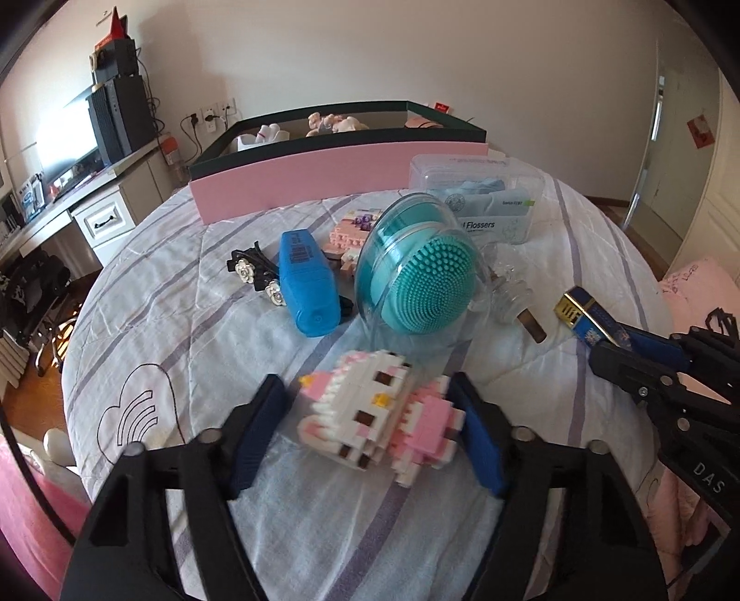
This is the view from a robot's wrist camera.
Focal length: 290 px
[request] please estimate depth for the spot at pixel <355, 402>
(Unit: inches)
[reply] about 3.5 in
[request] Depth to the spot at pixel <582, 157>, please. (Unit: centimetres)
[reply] about 152.1 cm
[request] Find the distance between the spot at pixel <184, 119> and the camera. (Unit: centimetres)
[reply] about 95.9 cm
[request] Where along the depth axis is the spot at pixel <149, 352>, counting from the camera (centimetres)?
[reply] about 13.0 cm
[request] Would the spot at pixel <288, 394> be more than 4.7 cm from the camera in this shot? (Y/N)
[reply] Y
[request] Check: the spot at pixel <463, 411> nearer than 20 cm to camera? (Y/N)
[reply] Y
